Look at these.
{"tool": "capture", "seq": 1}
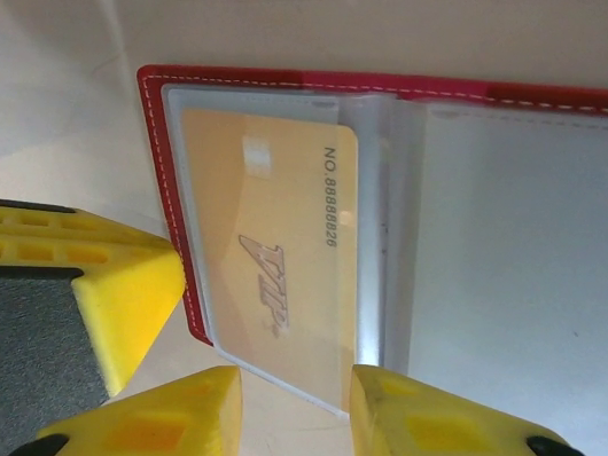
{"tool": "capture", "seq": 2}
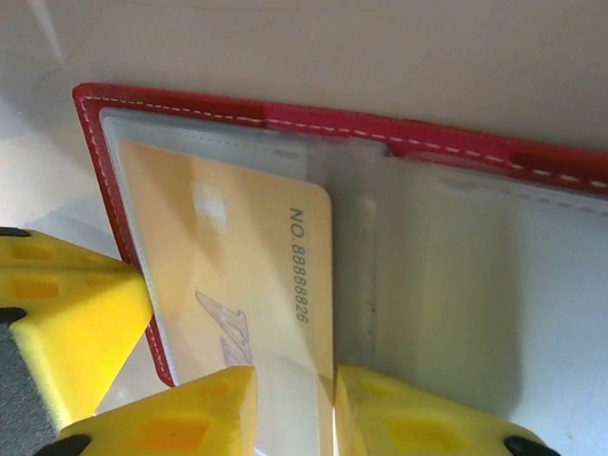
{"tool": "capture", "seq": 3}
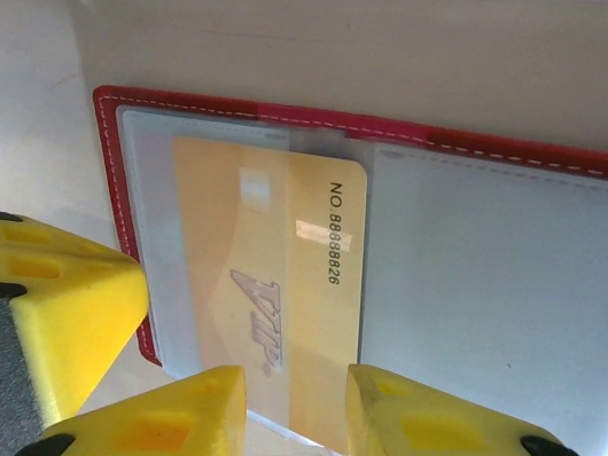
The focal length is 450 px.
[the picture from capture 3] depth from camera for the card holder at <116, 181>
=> 5.8 inches.
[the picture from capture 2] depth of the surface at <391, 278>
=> 3.1 inches.
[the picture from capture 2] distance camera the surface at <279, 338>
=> 3.7 inches.
